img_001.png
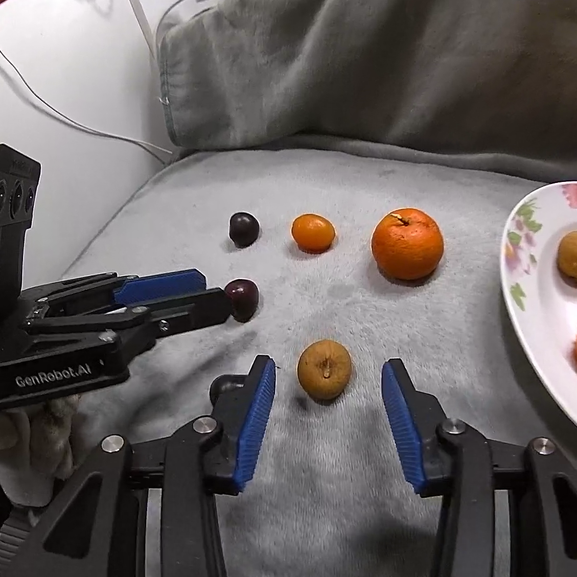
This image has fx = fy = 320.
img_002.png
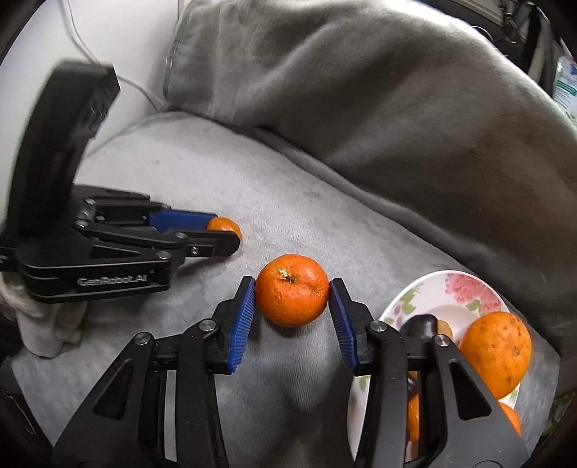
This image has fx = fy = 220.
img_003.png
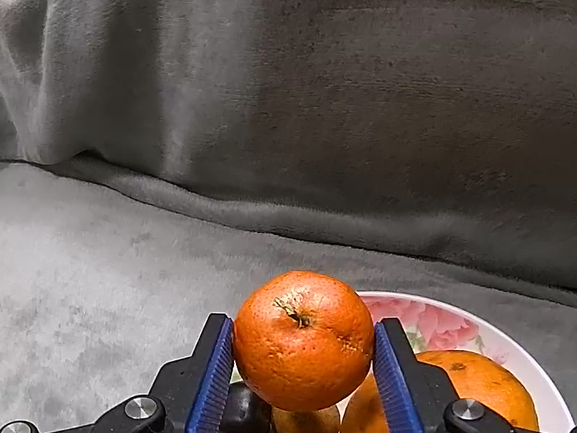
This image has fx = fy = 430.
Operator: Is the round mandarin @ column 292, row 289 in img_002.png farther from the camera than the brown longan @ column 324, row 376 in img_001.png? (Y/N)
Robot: N
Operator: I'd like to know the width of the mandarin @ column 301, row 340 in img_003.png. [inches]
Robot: 1.6
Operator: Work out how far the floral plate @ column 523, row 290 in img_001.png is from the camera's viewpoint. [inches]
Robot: 5.0
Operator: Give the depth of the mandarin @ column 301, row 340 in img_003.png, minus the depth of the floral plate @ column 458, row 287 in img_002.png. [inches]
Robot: -1.2
